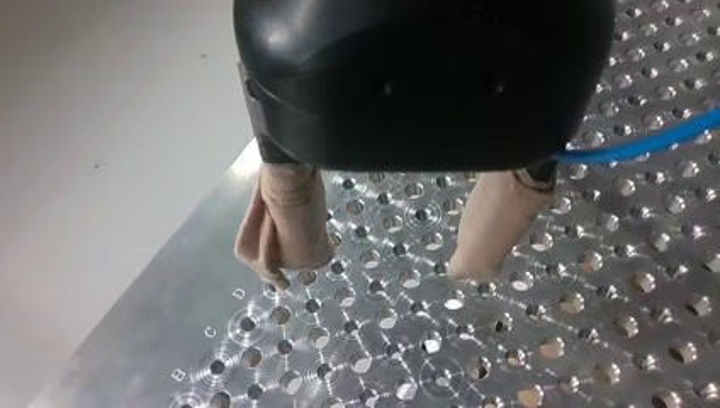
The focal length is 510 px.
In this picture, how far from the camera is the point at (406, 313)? 20.8 cm
